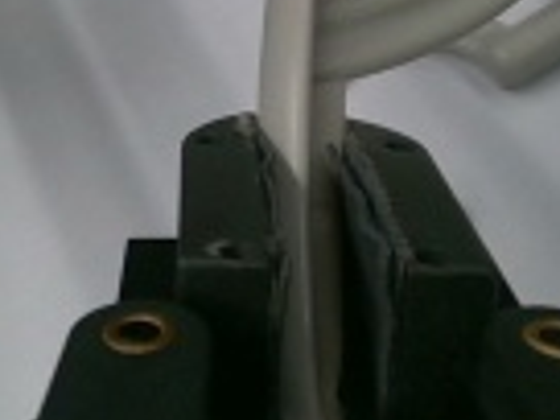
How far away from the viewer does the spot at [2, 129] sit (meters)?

0.25 meters

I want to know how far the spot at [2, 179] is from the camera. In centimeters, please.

24 centimeters

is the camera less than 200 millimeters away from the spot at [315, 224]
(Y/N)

Y

